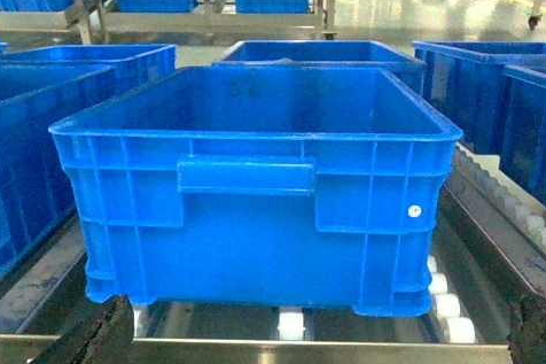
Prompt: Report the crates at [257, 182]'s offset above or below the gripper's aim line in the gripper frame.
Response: down: 83mm

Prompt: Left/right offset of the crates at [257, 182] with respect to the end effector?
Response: left: 24mm

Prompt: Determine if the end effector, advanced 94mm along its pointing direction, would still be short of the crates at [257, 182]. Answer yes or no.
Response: yes

